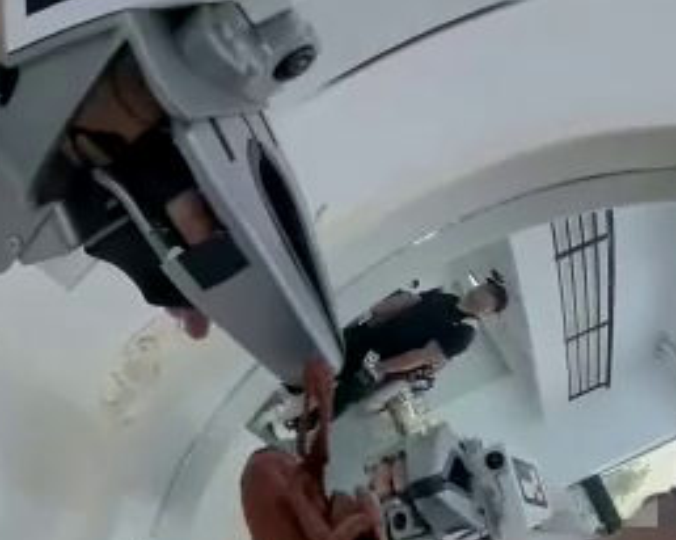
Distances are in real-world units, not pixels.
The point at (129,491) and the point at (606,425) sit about 704.1 centimetres from each other.
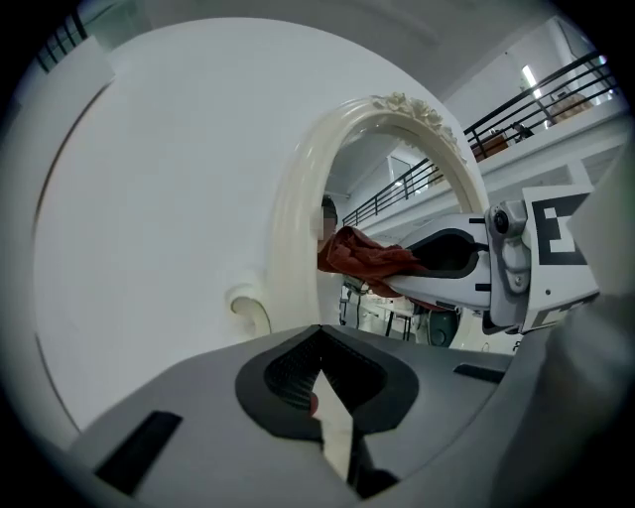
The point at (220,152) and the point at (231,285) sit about 14.9 centimetres from each other.
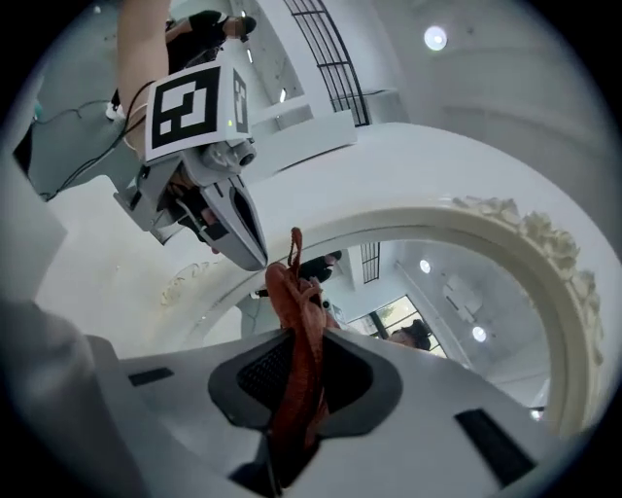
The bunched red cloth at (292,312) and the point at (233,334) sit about 69.3 centimetres from each other.
